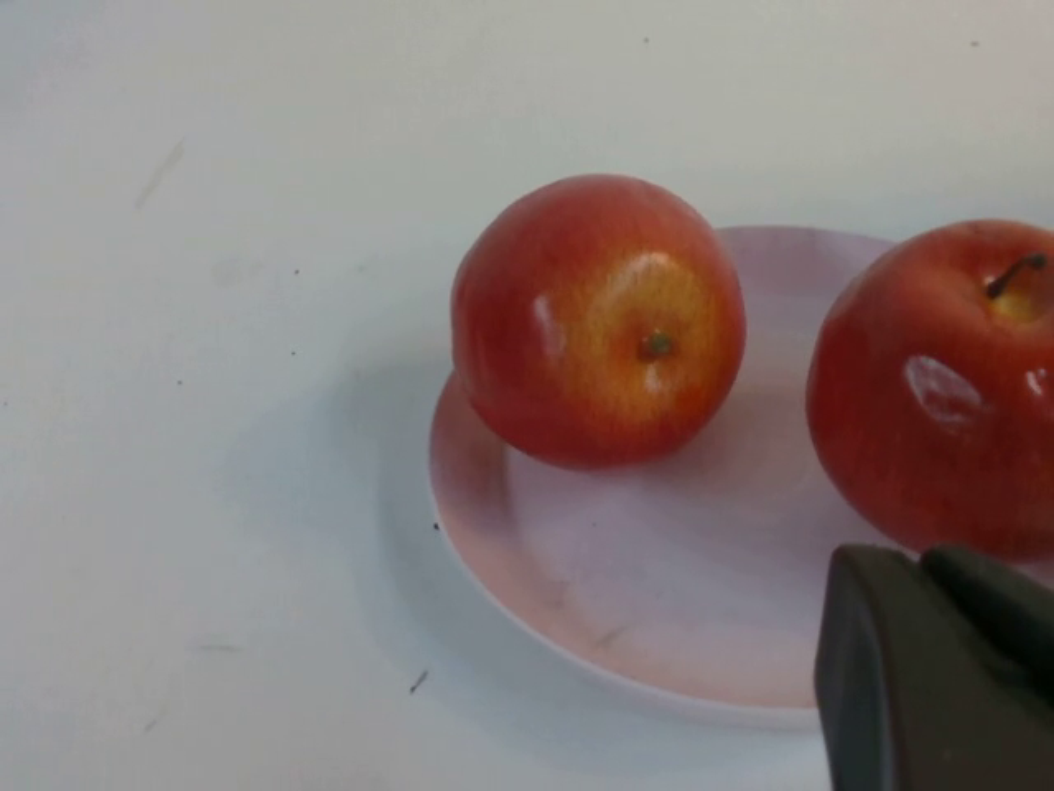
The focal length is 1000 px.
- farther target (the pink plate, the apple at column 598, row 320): The pink plate
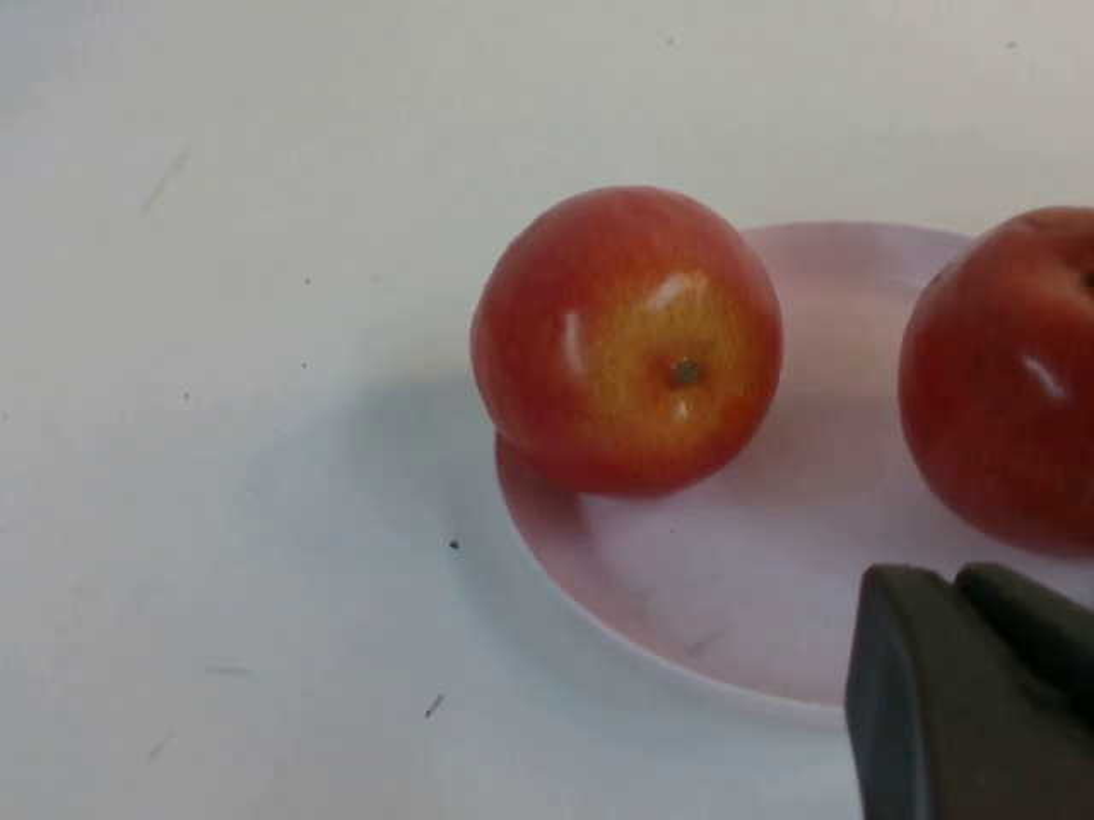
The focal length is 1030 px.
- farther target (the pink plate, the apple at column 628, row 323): The pink plate
